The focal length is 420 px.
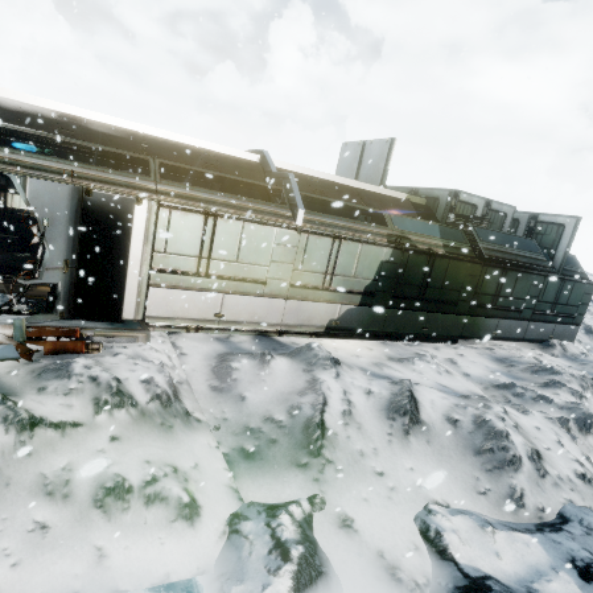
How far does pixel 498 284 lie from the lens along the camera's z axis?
50.9 feet

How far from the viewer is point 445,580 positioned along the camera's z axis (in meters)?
5.44

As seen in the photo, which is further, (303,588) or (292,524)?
(292,524)

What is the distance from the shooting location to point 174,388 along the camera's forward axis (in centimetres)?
682

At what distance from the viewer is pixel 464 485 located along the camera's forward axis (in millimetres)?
7442

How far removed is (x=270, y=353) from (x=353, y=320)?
4.29 meters

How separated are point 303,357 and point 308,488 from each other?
10.7 ft

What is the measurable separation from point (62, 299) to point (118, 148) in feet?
13.5

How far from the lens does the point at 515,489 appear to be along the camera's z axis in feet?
24.8

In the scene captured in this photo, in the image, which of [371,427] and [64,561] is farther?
[371,427]

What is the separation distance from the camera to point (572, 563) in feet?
20.2

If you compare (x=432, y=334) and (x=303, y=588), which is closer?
(x=303, y=588)

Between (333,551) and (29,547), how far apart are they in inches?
143

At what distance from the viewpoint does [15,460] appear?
15.2ft

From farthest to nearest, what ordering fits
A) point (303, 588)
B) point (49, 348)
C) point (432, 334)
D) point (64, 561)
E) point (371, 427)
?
1. point (432, 334)
2. point (371, 427)
3. point (49, 348)
4. point (303, 588)
5. point (64, 561)

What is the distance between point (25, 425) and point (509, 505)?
24.8ft

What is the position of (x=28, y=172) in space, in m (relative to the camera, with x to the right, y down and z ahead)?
(-5.17, -2.38, 7.70)

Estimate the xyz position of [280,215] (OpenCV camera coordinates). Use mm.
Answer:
(-465, -2027, 10913)

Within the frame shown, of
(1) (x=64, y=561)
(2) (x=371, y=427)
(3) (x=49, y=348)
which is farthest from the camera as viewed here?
(2) (x=371, y=427)

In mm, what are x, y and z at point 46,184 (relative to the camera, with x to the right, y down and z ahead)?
(-4495, -2012, 7218)

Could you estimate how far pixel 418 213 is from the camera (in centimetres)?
1597

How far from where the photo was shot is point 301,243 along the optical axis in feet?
35.9

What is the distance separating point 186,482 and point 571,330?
724 inches
